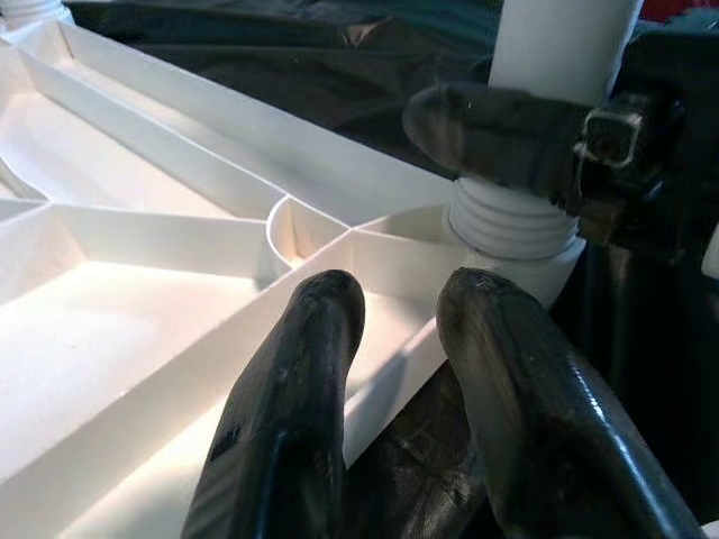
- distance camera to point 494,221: 6 inches
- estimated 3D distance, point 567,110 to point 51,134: 12 inches
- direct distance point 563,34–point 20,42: 15 inches
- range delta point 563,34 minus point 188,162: -5 inches
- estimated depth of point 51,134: 11 inches
